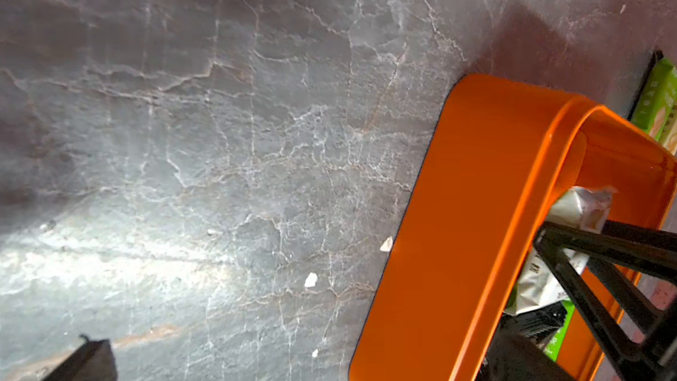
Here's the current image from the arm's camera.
How much approach distance remains between the fingertips and the green packet at pixel (665, 81)?
=> 9.9 inches
gripper pushed 2 inches where it points... still short of the white packet at pixel (582, 206)? (yes/no)
=> yes
In order to align with the green packet at pixel (665, 81), should the arm translate left or right?
=> right
need to line the fingers up with the white packet at pixel (582, 206), which way, left or right?
=> right
